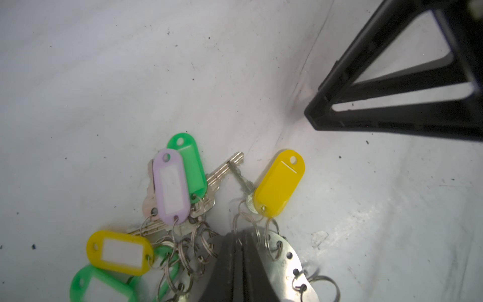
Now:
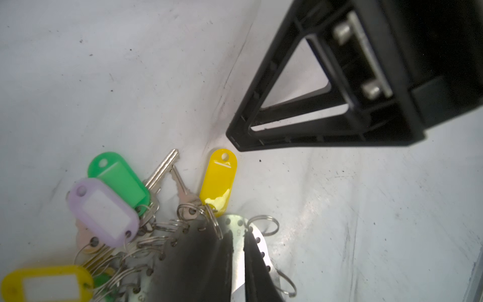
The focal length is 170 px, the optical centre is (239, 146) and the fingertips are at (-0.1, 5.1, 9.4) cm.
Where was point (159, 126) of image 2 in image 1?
[233, 115]
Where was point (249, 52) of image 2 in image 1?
[331, 31]
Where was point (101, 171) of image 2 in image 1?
[177, 148]
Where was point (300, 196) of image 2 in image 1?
[388, 202]
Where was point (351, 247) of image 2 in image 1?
[459, 276]
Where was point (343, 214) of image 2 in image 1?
[450, 233]
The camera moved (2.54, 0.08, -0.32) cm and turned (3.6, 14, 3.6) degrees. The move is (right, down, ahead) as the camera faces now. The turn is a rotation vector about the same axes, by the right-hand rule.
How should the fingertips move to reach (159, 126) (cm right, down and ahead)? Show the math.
Match in image 1: (233, 115)
Lens distortion: small
Without the rotation = (233, 115) rotated by (-3.6, -14, -3.6) degrees = (189, 127)
Disparity in x = 189 - 159 = 30 px
Pixels from centre = 189 - 239 = -50 px
Depth = (focal length · move right - pixels from centre · move ahead) / disparity = (170 · 2.54 - (-50) · (-0.32)) / 30 = (431.8 - 16) / 30 = 415.8 / 30 = 13.9 cm
Right of the camera = (x - centre x) · depth / focal length = (159 - 239) · 13.9 / 170 = -6.5 cm
Down from the camera = (y - centre y) · depth / focal length = (126 - 146) · 13.9 / 170 = -1.6 cm
From the fingertips = (right, down, depth) - fingertips = (-6.5, -1.6, 13.9) - (-0.1, 5.1, 9.4) = (-6.4, -6.7, 4.5) cm
Between the fingers? no
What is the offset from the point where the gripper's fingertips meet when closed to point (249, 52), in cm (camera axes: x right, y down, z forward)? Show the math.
Match in image 1: (331, 31)
Lens distortion: small
Without the rotation = (331, 31) rotated by (-3.6, -14, -3.6) degrees = (274, 51)
Disparity in x = 274 - 249 = 25 px
Pixels from centre = 274 - 239 = 35 px
Depth = (focal length · move right - pixels from centre · move ahead) / disparity = (170 · 2.54 - 35 · (-0.32)) / 25 = (431.8 - (-11.2)) / 25 = 443 / 25 = 17.7 cm
Right of the camera ≈ 1.1 cm
Down from the camera ≈ -9.2 cm
From the fingertips = (right, down, depth) - fingertips = (1.1, -9.2, 17.7) - (-0.1, 5.1, 9.4) = (1.2, -14.3, 8.3) cm
Between the fingers? no
